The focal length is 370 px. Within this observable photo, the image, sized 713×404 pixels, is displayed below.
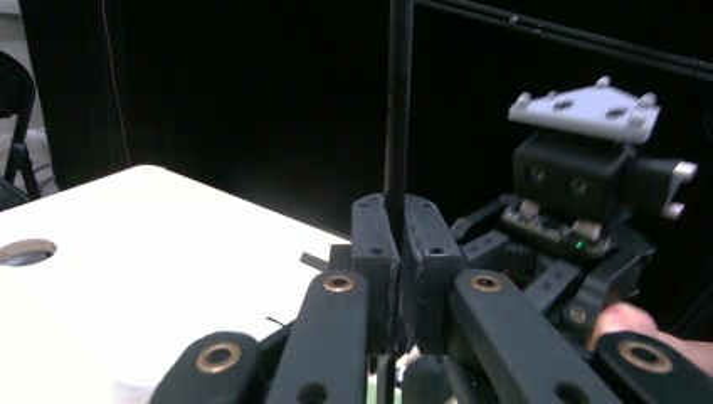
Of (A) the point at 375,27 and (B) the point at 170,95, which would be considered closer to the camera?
(A) the point at 375,27

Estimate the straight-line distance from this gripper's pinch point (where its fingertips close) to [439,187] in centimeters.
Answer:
105.5

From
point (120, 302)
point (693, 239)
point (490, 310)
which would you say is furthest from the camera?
point (693, 239)

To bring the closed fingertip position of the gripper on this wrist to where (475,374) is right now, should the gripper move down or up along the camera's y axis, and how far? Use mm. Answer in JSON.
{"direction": "down", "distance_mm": 26}

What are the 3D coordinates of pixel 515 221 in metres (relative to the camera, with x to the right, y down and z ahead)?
(0.079, 0.010, 0.181)

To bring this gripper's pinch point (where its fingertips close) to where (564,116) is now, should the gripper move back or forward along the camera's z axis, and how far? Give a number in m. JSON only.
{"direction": "forward", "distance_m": 0.038}

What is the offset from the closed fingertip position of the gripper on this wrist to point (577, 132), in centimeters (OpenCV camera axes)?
(8.2, -3.6, 3.7)

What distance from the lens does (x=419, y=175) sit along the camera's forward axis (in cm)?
114.5

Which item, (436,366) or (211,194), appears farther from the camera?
(211,194)

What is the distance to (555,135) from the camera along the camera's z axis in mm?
164

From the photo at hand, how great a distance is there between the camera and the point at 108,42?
47.34 inches

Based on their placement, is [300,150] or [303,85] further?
[300,150]

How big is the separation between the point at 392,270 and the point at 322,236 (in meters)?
0.487

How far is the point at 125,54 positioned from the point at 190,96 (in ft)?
0.818

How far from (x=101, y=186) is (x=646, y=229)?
4.175ft

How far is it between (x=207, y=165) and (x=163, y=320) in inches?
44.49

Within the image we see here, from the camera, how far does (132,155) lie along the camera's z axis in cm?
142.7

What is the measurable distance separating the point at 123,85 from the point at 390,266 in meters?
1.540

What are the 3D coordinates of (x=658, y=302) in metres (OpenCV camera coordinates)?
(0.885, 0.294, 1.063)

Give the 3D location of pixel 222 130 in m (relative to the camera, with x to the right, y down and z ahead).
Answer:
(-0.485, -0.259, 1.315)

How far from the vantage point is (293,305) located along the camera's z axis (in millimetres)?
422

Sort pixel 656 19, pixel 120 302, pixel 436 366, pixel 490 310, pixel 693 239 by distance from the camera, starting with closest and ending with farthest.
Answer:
pixel 490 310
pixel 436 366
pixel 120 302
pixel 656 19
pixel 693 239

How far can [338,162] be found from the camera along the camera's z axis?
1.208 metres

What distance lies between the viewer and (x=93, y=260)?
404 millimetres

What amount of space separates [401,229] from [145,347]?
13.14 inches

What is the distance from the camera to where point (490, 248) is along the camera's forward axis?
0.575 feet

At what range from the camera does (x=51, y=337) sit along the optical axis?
0.316 meters
